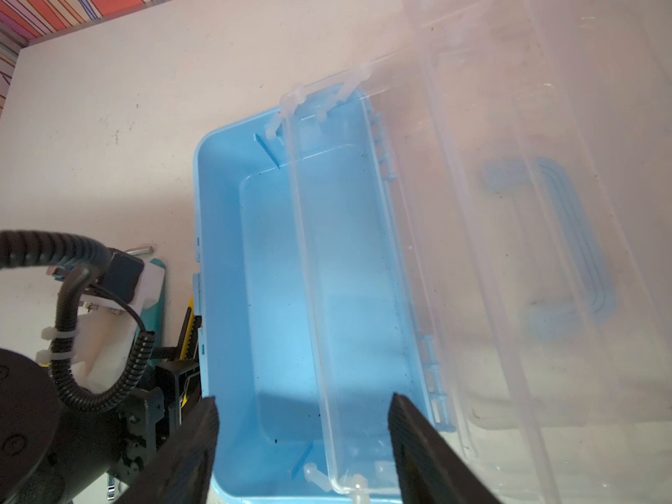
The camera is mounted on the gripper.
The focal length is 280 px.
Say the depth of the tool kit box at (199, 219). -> Somewhere near 22.4cm.
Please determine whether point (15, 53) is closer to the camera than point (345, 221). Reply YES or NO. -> NO
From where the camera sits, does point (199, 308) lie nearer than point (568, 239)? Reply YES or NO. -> YES
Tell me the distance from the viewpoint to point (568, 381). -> Maybe 22.4cm.
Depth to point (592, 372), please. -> The depth is 22.2cm.
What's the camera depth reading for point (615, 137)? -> About 25.0cm.
